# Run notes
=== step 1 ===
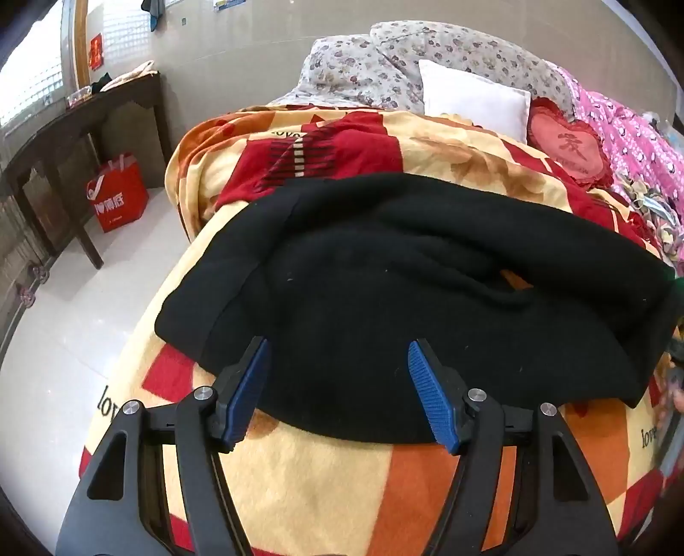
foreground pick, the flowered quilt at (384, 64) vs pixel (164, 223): the flowered quilt at (384, 64)
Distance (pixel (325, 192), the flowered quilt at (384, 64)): 784 mm
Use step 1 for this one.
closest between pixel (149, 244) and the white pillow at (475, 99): the white pillow at (475, 99)
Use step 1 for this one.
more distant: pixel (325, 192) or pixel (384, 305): pixel (325, 192)
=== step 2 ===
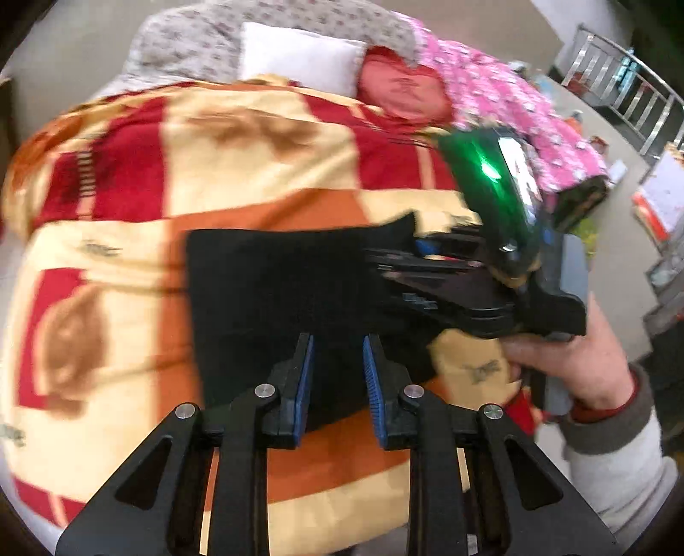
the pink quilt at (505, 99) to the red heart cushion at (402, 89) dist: 537 mm
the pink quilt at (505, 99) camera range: 786 mm
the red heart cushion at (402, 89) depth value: 731 mm
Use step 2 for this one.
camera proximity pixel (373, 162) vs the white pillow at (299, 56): pixel (373, 162)
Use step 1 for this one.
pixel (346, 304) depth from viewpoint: 189 mm
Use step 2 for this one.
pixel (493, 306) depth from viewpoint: 109 mm
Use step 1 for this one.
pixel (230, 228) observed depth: 211 mm
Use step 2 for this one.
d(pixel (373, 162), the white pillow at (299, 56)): 569 mm
